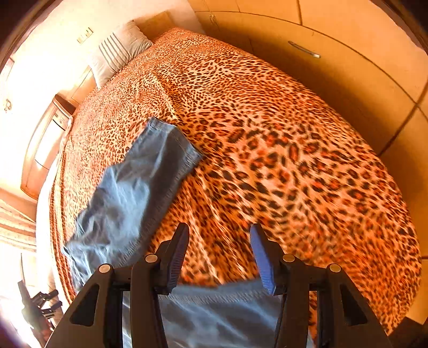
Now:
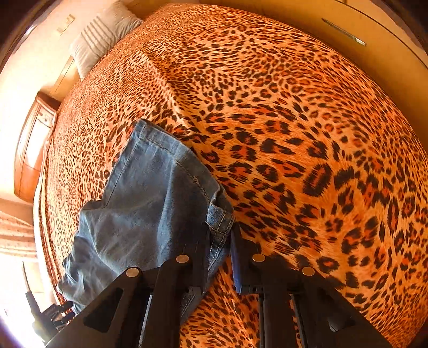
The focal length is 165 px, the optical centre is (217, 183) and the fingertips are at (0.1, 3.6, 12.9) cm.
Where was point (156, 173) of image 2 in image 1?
[157, 141]
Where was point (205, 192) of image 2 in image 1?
[181, 145]
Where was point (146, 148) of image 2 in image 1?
[154, 131]
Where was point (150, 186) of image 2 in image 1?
[154, 148]
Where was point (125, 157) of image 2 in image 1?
[141, 137]
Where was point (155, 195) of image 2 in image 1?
[156, 152]
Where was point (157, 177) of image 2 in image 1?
[158, 143]
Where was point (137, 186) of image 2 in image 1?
[147, 150]
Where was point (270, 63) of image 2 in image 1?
[225, 83]
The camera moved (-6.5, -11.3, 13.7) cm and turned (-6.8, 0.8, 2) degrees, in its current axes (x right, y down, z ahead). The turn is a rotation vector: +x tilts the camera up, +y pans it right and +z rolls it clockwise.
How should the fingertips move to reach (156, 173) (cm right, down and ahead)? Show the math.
Same point in image 1: (157, 141)
Lens distortion: too large to triangulate
Estimated depth ≈ 17.4 cm
Right of the camera ≈ -6.8 cm
Down from the camera ≈ -1.2 cm
From the fingertips = (right, down, depth) − fingertips = (-6.8, -1.2, 17.4) − (0.1, 3.6, 12.9) = (-6.9, -4.8, 4.5) cm
Between the fingers? no
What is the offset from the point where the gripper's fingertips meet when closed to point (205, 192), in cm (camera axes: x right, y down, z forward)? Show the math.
Same point in image 1: (181, 145)
Lens distortion: small
Corrected for the turn = (181, 145) rotated by (6.8, -0.8, -2) degrees = (176, 125)
Shift in y = 125 − 192 = -67 px
Pixels from centre = 125 − 183 = -58 px
Depth = (focal length × move down − pixels from centre × move ahead) / shift = (165 × (-11.3) − (-58) × 13.7) / (-67) = (-1864.5 − (-794.6)) / (-67) = -1069.9 / (-67) = 16.0 cm
Right of the camera = (x − centre x) × depth / focal length = (205 − 217) × 16.0 / 165 = -1.2 cm
Down from the camera = (y − centre y) × depth / focal length = (192 − 183) × 16.0 / 165 = 0.9 cm
From the fingertips = (right, down, depth) − fingertips = (-1.2, 0.9, 16.0) − (0.1, 3.6, 12.9) = (-1.3, -2.7, 3.1) cm
Between the fingers? no
